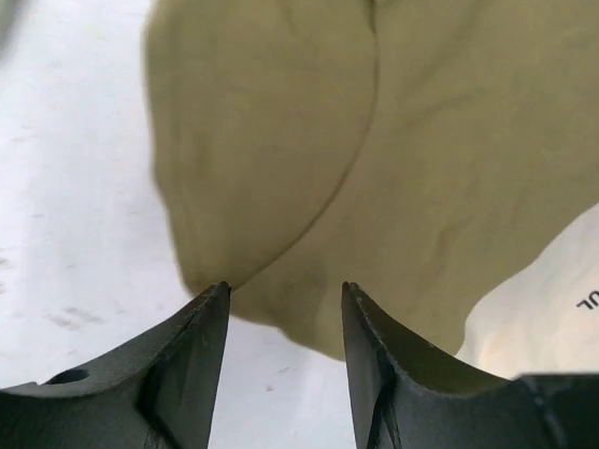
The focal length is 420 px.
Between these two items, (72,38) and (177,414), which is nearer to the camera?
(177,414)

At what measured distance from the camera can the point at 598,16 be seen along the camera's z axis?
147mm

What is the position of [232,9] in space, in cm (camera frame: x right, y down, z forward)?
(-2.5, -7.9, 15.3)

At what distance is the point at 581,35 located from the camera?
14.9 cm

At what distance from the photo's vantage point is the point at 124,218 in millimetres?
178

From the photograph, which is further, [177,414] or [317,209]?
[317,209]

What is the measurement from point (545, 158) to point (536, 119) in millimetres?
17

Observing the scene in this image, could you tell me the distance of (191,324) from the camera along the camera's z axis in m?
0.100

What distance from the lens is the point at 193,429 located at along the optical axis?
0.312 feet

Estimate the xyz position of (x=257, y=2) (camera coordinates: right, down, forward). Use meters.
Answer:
(-0.015, -0.081, 0.152)

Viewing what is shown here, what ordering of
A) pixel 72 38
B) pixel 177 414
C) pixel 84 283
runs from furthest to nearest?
pixel 84 283 > pixel 72 38 > pixel 177 414

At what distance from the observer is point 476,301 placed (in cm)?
18.6

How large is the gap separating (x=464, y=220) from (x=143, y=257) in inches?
5.42

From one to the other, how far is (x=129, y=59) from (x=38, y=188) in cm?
6.7

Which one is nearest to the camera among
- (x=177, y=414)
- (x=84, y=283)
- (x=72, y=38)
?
(x=177, y=414)

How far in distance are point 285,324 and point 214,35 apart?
0.408 ft

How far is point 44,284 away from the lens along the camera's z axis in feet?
0.615

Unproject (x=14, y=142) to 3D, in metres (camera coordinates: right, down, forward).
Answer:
(-0.114, -0.033, 0.169)

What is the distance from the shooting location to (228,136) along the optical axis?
16.7cm

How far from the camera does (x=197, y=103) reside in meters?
0.163

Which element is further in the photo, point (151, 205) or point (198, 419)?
point (151, 205)

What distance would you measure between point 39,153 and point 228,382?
13.1 cm

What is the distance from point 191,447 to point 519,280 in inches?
6.03
